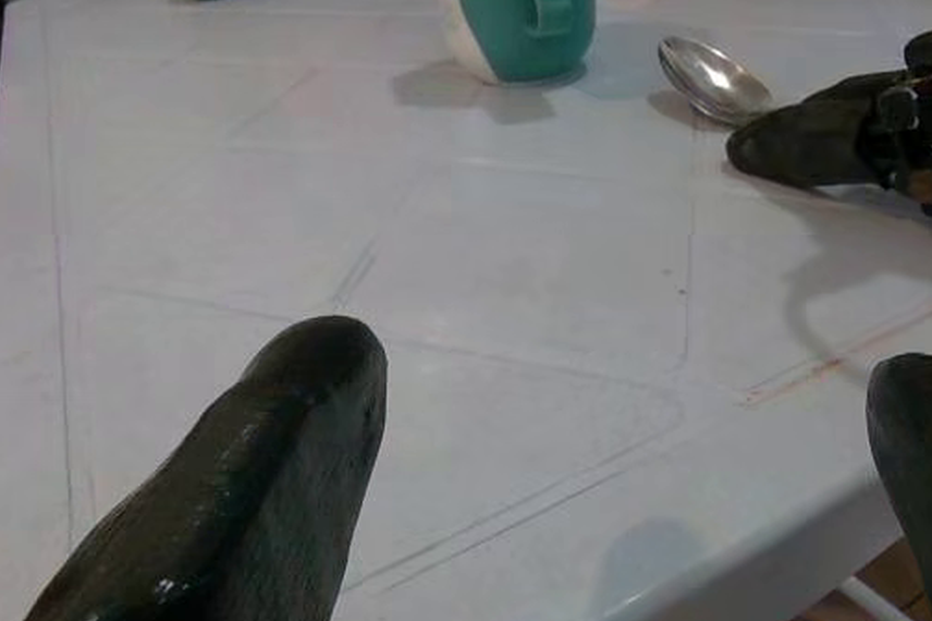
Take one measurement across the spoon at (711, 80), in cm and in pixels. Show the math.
True span ≈ 2.5 cm
Edges: (693, 106), (727, 58)
Span in pixels = √((727 − 693)² + (106 − 58)²) = 59 px
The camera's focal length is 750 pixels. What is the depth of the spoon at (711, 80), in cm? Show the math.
Distance from the camera = focal length × true span / span in pixels = 750 × 2.5 / 59 = 31.8 cm
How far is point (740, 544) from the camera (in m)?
0.164
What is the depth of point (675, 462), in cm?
18.1
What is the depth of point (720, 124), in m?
0.337
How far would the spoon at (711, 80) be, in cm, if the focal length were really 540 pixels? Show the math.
Distance from the camera = focal length × true span / span in pixels = 540 × 2.5 / 59 = 22.9 cm
